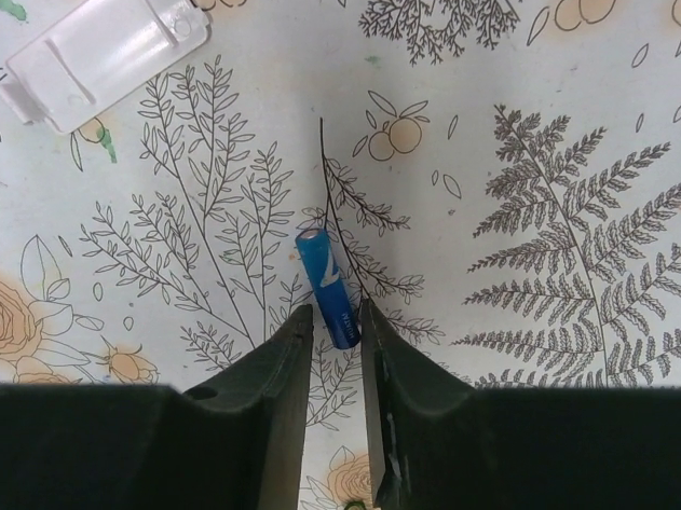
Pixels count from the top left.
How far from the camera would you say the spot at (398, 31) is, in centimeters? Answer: 11.4 cm
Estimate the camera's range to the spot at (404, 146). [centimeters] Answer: 12.7 cm
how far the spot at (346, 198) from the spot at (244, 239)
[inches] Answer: 1.4 in
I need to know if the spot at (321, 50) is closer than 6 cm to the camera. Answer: no
